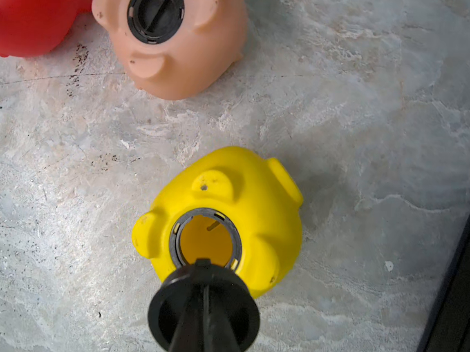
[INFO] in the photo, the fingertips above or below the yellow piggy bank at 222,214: below
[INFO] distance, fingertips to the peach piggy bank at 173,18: 176 mm
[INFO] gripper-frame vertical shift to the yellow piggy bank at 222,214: 29 mm down
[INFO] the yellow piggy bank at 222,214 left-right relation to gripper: right
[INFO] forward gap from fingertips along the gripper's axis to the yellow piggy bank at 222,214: 79 mm
